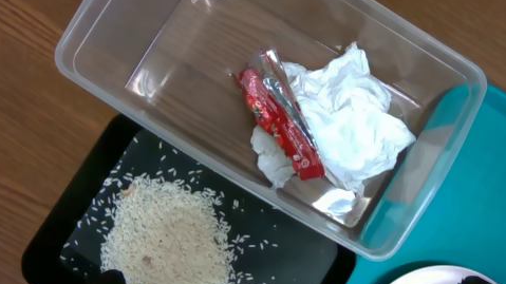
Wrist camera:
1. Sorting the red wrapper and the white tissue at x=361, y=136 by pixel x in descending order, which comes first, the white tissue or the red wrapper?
the white tissue
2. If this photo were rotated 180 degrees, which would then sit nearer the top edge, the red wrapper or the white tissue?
the white tissue
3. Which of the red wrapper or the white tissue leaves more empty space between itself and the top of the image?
the white tissue
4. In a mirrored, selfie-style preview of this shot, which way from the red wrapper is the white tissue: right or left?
left
